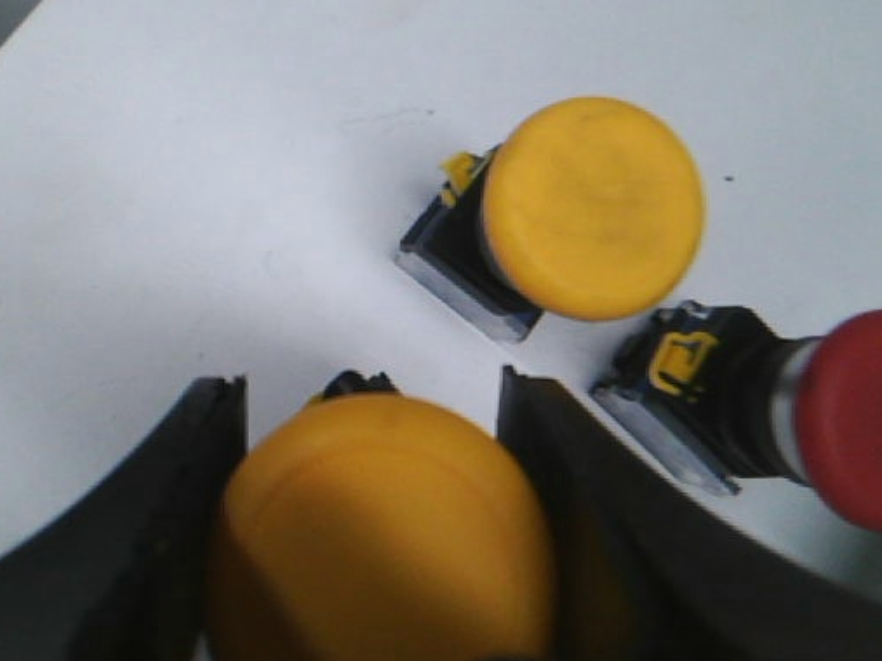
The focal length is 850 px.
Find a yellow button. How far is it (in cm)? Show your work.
Position in the image: (594, 195)
Edge pixels: (515, 131), (671, 287)
Apparent size = sqrt((671 - 515)^2 + (287 - 131)^2) = 221 px
Actual size: about 3.7 cm
Depth = focal length * actual size / apparent size = 850 * 3.7 / 221 = 14.2 cm
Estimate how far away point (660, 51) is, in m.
0.231
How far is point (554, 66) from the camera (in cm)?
22.5
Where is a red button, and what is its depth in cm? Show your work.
Position in the image: (860, 399)
Edge pixels: (859, 317), (859, 524)
Apparent size = 524 - 317 = 207 px
Actual size: about 3.5 cm
Depth = focal length * actual size / apparent size = 850 * 3.5 / 207 = 14.4 cm
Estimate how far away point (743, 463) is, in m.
0.182
